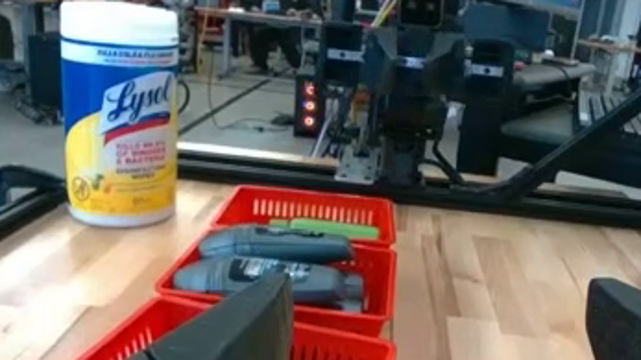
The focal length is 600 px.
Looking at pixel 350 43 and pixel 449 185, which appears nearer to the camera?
pixel 350 43

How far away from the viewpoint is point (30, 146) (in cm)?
349.4

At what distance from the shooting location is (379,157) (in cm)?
78.3

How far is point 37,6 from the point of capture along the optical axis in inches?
154.22

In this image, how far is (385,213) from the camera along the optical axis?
556 mm

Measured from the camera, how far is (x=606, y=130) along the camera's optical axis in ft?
2.445

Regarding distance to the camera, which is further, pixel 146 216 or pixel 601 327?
pixel 146 216

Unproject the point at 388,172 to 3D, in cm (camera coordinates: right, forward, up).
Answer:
(9.0, 76.8, 0.9)

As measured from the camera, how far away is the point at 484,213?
2.436ft

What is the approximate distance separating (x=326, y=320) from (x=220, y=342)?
0.307m

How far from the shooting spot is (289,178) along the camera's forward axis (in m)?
0.769

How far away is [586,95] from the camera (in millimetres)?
1109

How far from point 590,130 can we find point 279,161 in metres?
0.415

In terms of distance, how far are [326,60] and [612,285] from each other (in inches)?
19.69

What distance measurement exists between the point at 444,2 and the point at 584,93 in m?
0.688

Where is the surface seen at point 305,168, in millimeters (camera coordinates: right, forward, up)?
(-17, 817, 15)

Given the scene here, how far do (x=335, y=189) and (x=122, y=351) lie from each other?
1.431ft

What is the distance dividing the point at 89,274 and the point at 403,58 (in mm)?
335

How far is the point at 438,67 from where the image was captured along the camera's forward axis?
0.559 metres

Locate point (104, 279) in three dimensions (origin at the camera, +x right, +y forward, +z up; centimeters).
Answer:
(-17.9, 52.1, -8.4)

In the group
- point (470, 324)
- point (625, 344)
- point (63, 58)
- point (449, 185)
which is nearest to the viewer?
point (625, 344)

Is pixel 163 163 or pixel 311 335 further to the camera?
pixel 163 163

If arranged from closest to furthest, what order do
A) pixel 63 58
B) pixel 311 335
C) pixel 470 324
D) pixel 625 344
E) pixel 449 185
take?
pixel 625 344
pixel 311 335
pixel 470 324
pixel 63 58
pixel 449 185
